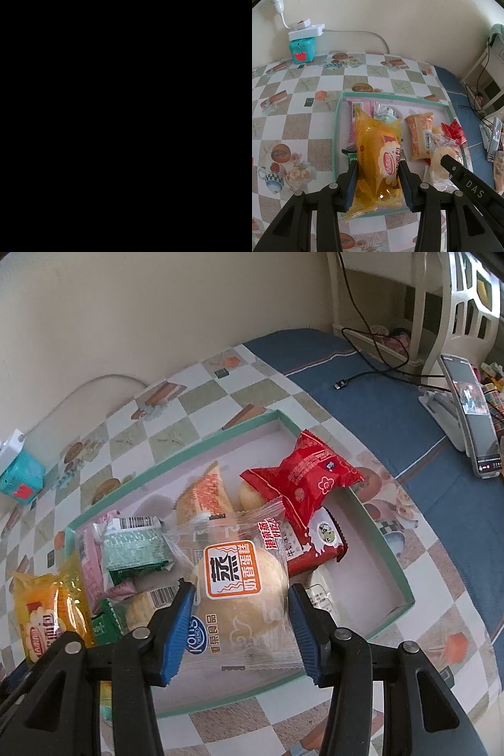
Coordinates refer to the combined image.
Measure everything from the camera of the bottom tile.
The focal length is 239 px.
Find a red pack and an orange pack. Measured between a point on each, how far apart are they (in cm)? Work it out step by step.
Red pack: at (302, 475), depth ≈ 16.3 cm
Orange pack: at (206, 492), depth ≈ 19.0 cm
Gap in the image plane ≈ 7.3 cm
Depth gap = 19.0 − 16.3 = 2.7 cm
Total distance = √(gap in the image plane² + depth gap²) = √(7.3² + 2.7²) = 7.8 cm
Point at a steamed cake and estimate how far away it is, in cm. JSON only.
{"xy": [240, 582], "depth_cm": 11.2}
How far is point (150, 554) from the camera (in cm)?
20.0
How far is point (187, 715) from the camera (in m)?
0.164
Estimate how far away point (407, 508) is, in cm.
19.4
